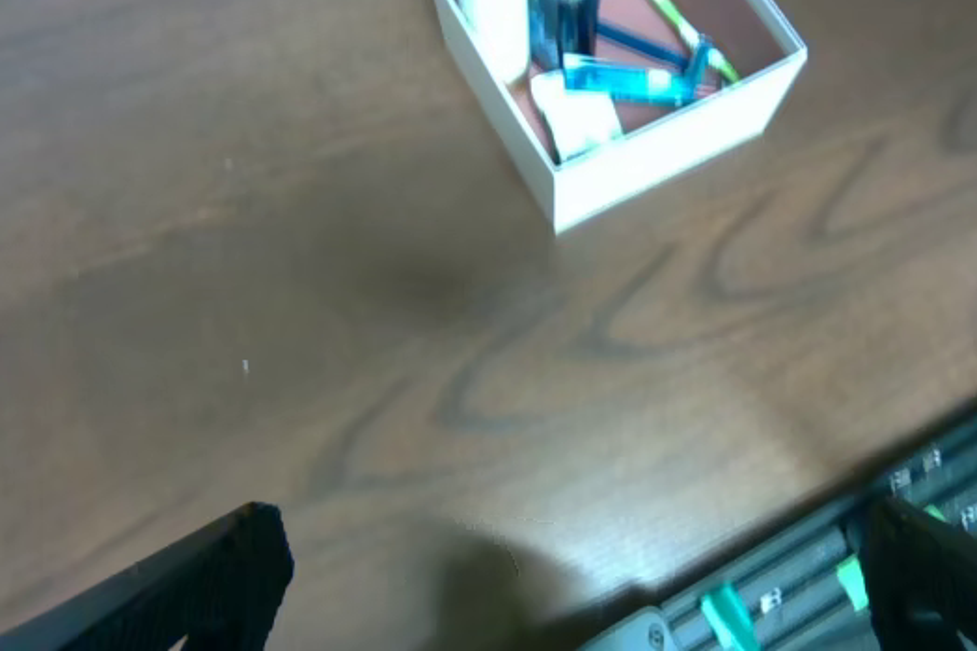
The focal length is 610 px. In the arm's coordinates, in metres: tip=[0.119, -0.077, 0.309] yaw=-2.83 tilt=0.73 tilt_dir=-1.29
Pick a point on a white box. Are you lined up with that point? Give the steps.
White box: at (582, 185)
Spot straight below the gripper: (544, 499)
Gap right in the image ≈ 0.021 m
Gap up in the image ≈ 0.197 m
Image right, in the arm's axes = (cos(yaw), sin(yaw)) = (cos(-2.83), sin(-2.83)) = (-0.952, -0.307)
Image up, in the arm's axes = (-sin(yaw), cos(yaw)) = (0.307, -0.952)
Move = gap right · image right + gap up · image up = 0.021 · (-0.952, -0.307) + 0.197 · (0.307, -0.952) = (0.040, -0.194) m
Goal = tip + move = (0.119, -0.077) + (0.040, -0.194) = (0.159, -0.271) m
Length of the move = √(0.040² + (-0.194)²) = 0.198 m
Lined up (within 0.02 m)? 0.198 ≥ 0.02, so no
